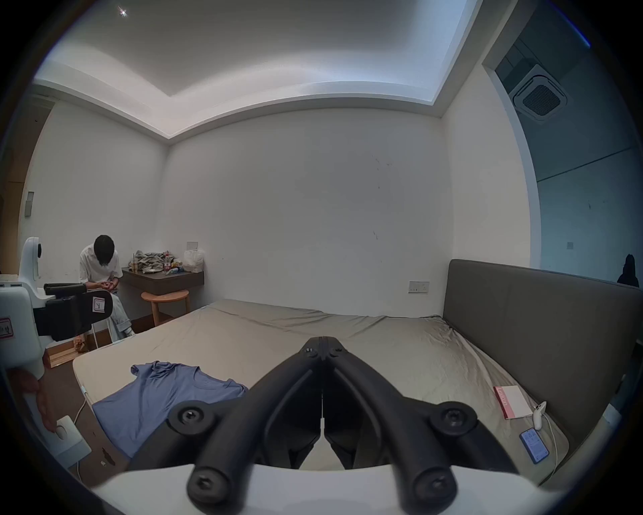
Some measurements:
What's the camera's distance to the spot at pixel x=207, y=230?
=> 1.67 m
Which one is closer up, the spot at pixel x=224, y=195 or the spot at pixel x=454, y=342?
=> the spot at pixel x=454, y=342
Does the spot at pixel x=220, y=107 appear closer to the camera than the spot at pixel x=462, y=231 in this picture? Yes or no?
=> no
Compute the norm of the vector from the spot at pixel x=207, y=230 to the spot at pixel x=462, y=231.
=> 2.28 m
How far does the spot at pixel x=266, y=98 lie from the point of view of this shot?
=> 1.43 m
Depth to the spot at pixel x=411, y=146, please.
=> 1.37 m
